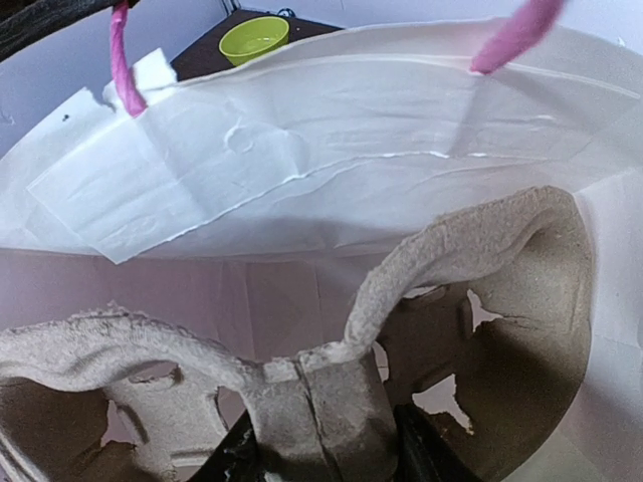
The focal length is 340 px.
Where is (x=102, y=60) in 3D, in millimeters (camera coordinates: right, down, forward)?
(-418, -332, 483)

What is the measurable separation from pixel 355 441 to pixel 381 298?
0.035m

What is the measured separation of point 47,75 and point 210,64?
12.16 inches

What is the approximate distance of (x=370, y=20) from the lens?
0.481 m

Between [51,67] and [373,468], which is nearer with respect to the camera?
[373,468]

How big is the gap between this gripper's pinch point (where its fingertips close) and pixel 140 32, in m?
0.716

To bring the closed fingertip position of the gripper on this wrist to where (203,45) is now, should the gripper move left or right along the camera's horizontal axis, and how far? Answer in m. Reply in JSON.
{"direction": "left", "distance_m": 0.241}

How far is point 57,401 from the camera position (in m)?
0.083

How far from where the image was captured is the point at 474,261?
0.089 metres

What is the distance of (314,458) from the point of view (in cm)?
6.8

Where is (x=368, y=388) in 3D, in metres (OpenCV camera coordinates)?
(0.010, 0.035, 0.074)

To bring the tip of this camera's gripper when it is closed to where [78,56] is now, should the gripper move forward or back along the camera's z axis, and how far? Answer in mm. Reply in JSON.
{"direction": "forward", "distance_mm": 350}

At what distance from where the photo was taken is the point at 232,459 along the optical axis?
6.2cm

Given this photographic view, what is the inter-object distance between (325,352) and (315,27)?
596mm

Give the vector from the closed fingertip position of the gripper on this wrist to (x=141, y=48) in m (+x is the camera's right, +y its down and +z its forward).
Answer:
(-0.363, -0.425, 0.435)

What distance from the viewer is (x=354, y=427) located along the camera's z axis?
0.232 ft

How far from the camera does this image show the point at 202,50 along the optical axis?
1.816ft

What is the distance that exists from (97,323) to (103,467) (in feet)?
0.248

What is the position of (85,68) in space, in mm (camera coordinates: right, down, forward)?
(-443, -312, 465)

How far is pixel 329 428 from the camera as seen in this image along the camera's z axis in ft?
0.230

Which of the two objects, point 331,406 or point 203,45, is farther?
point 203,45

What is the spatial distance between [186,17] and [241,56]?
0.945ft

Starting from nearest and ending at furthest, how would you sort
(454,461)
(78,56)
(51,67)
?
(454,461) → (51,67) → (78,56)

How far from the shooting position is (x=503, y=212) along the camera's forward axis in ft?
0.288

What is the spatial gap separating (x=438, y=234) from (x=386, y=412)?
0.046 meters

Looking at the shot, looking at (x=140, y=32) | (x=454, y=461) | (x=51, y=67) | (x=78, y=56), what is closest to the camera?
(x=454, y=461)
